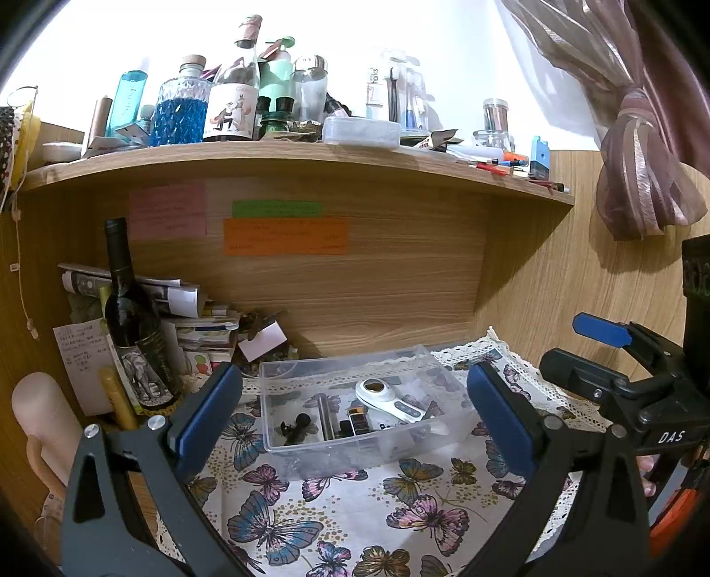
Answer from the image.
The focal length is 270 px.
Taking point (193,432) as the reference, point (249,326) is farther away by 0.342 m.
Taking point (155,137) as the reference, point (523,351) is farther away by 0.272 m.
The picture puts point (467,70) at a depth of 0.429 m.
